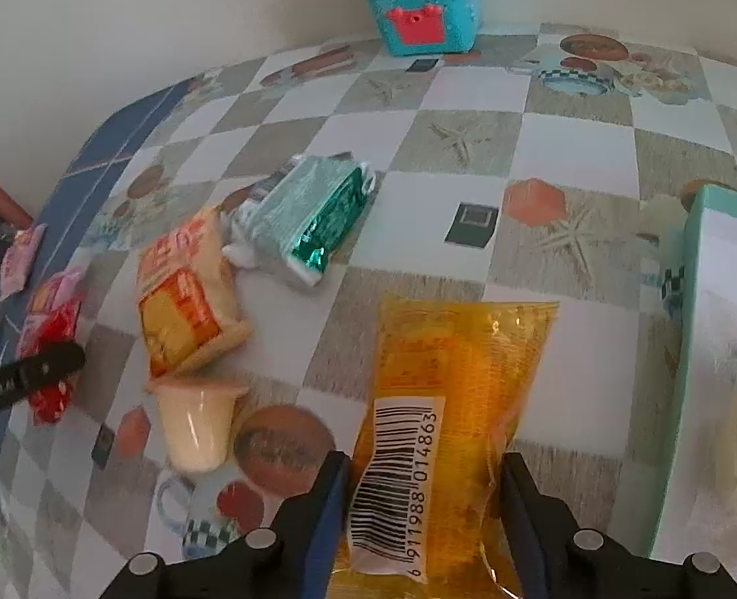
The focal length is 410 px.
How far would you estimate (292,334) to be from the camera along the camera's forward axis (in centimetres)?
18.8

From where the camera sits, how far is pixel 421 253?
0.185m

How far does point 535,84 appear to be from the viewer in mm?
228

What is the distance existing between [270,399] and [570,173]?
181 millimetres

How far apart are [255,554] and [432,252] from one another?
14.6 centimetres

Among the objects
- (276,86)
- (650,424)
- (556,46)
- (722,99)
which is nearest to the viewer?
(650,424)

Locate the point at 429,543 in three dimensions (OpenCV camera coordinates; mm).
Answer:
(14, 60, 87)

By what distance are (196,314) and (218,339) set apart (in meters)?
0.015

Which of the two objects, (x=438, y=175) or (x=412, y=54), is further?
(x=412, y=54)

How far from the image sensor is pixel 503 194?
0.616 ft

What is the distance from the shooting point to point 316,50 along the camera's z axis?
0.349 metres

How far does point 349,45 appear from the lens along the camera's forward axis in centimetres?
33.4

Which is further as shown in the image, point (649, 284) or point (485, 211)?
point (485, 211)

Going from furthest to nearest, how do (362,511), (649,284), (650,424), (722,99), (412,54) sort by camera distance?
(412,54)
(722,99)
(649,284)
(650,424)
(362,511)

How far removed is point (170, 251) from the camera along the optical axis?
0.658 feet

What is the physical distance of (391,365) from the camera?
115mm

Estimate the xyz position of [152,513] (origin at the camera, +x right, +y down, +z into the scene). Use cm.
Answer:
(-11.5, 10.3, 16.7)

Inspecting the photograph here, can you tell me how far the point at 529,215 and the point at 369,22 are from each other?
11.51 inches

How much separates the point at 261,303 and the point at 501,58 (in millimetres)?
242

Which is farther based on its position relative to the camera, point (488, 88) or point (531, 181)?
point (488, 88)

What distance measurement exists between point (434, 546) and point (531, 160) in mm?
185

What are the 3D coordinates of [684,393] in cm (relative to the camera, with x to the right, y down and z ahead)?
(9.4, 2.5, 9.2)

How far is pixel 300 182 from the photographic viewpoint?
0.199 metres
